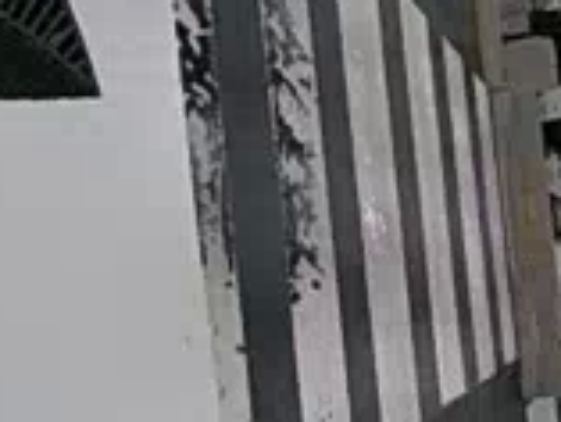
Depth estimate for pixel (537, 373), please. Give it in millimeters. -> 6305 millimeters.
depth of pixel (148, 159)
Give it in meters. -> 0.602 meters.
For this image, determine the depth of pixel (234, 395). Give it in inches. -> 83.0 inches.
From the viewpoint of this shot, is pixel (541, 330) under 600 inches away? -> Yes.
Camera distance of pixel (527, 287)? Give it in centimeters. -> 661.6 centimeters.
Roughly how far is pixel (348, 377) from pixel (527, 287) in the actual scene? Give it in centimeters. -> 421.1 centimeters.
